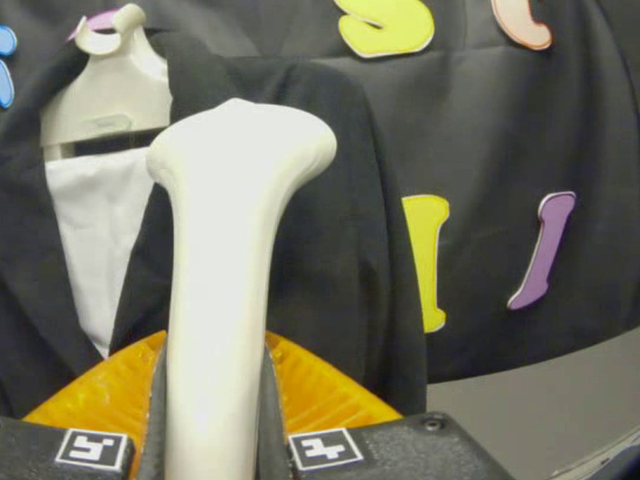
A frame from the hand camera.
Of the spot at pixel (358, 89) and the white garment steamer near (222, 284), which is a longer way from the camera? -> the spot at pixel (358, 89)
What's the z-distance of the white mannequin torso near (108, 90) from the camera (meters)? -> 0.249 m
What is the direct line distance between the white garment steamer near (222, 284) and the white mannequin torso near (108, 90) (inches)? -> 9.6 in
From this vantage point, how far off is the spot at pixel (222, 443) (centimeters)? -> 9.1 cm
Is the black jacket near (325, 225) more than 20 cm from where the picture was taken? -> yes
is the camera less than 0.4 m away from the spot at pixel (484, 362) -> no
